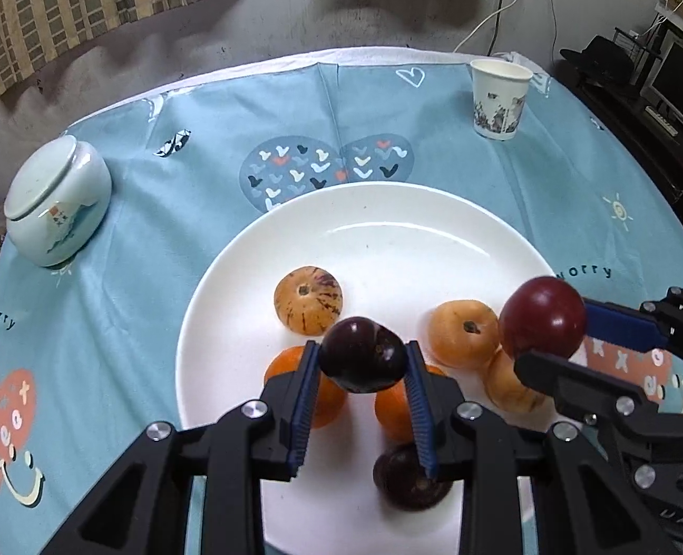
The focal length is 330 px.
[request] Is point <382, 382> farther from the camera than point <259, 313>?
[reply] no
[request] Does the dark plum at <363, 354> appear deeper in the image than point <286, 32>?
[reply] no
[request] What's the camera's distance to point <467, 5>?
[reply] 67.0 cm
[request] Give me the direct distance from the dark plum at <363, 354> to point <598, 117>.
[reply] 118.4 cm
